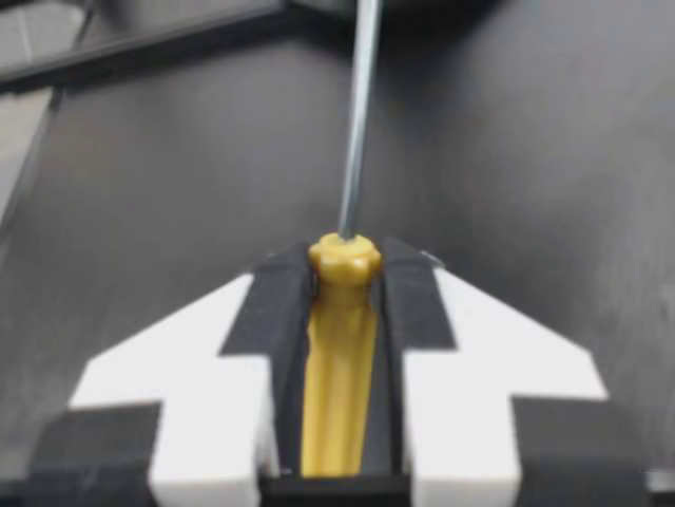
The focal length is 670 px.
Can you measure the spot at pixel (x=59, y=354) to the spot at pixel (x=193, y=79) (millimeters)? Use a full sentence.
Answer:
The spot at pixel (x=59, y=354) and the spot at pixel (x=193, y=79) sit about 264mm from each other.
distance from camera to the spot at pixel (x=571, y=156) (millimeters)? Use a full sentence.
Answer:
Looking through the camera, the spot at pixel (x=571, y=156) is about 399mm away.
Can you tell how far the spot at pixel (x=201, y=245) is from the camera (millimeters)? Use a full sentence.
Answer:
The depth of the spot at pixel (x=201, y=245) is 426mm.
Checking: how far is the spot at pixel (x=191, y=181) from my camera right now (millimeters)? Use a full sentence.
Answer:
In this image, the depth of the spot at pixel (x=191, y=181) is roughly 471mm.
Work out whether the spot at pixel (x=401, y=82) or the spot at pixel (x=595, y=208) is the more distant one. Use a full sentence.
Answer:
As for the spot at pixel (x=401, y=82) and the spot at pixel (x=595, y=208), the farther away is the spot at pixel (x=401, y=82).
